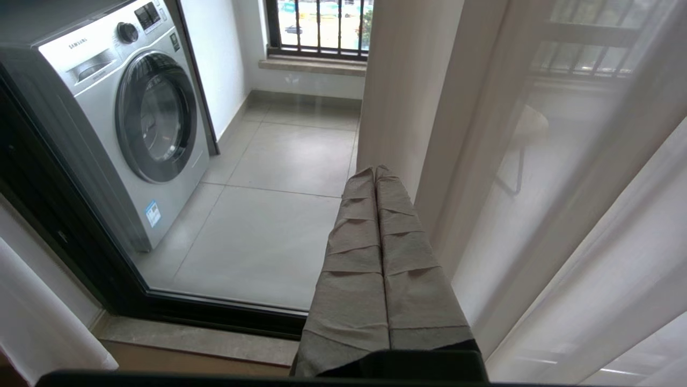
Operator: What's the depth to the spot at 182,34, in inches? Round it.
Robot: Roughly 53 inches from the viewpoint.
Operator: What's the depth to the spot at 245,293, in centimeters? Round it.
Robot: Maybe 128 centimeters.
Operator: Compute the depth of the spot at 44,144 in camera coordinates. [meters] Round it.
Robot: Maybe 0.75 meters.
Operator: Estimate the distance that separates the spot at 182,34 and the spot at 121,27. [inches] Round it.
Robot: That's roughly 14 inches.
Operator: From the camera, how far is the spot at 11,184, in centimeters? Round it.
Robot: About 78 centimeters from the camera.
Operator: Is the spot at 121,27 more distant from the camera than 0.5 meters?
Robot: yes
